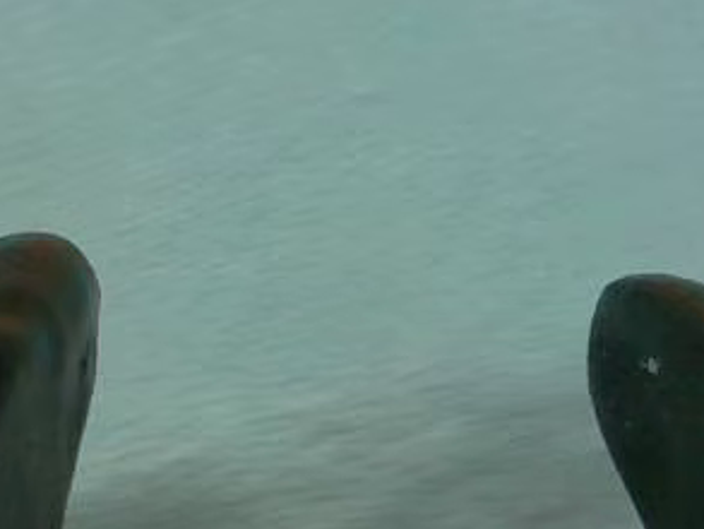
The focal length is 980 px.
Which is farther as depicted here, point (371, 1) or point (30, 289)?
point (371, 1)

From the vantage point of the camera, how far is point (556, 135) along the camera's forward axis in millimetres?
201

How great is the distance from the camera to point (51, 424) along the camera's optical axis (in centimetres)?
8.3

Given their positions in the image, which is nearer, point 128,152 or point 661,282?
point 661,282

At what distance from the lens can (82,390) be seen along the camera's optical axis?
9.6 cm

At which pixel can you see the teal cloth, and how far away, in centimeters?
[306, 75], 19.8 centimeters

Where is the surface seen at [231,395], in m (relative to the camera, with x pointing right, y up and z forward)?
(-0.021, -0.023, 0.167)

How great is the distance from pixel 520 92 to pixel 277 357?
3.11 inches

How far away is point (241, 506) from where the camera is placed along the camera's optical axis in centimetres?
16.3

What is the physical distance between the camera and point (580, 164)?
0.20 metres

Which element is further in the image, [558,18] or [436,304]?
[558,18]

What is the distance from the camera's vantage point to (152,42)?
19.6cm

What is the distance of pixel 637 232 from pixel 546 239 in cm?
1.9

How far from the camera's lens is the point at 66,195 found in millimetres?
177

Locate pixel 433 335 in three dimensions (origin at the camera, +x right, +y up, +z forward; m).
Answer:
(0.015, -0.013, 0.178)

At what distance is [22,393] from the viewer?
0.240ft

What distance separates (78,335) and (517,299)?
10.7 centimetres

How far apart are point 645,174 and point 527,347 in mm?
47
